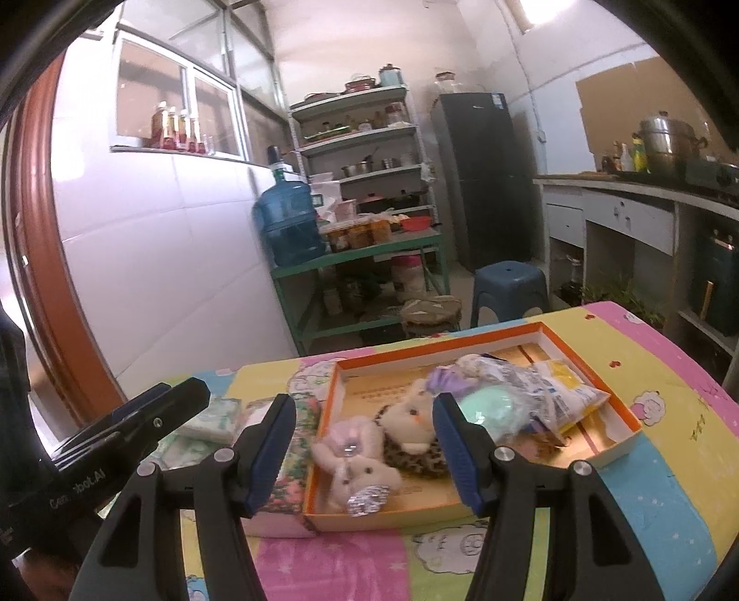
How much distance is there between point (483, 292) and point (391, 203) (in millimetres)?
1439

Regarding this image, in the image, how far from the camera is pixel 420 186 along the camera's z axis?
2.25 meters

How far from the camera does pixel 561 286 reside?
1281 mm

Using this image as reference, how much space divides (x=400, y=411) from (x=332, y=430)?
2.61 inches

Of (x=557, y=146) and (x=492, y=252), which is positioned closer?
(x=557, y=146)

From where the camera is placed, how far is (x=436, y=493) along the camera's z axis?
204mm

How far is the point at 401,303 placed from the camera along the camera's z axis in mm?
1812

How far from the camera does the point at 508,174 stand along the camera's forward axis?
1.81 m

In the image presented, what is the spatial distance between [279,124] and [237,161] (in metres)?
1.54

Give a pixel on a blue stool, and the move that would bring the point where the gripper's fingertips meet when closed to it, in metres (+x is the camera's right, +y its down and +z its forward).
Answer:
[508, 287], offset (0.535, -0.167, 0.833)

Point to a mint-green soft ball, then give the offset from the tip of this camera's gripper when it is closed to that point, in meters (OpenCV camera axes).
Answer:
(490,404), offset (0.090, 0.023, 0.058)

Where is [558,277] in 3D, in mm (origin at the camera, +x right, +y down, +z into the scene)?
(1049, -246, 1274)

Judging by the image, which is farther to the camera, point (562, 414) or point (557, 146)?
point (557, 146)

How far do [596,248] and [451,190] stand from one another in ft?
4.92

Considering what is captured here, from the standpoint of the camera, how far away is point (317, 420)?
275 millimetres

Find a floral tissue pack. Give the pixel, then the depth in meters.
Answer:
(295,467), 0.207 meters

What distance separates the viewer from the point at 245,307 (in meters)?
1.01

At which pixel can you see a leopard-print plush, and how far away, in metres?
(412, 435), 0.219 metres

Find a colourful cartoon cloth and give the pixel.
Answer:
(670, 489)

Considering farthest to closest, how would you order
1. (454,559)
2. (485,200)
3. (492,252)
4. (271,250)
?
(492,252) → (485,200) → (271,250) → (454,559)

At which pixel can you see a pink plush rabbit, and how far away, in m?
(351, 463), 0.200 m

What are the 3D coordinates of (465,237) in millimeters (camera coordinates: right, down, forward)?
(812, -688, 2132)

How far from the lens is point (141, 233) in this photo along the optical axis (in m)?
0.51
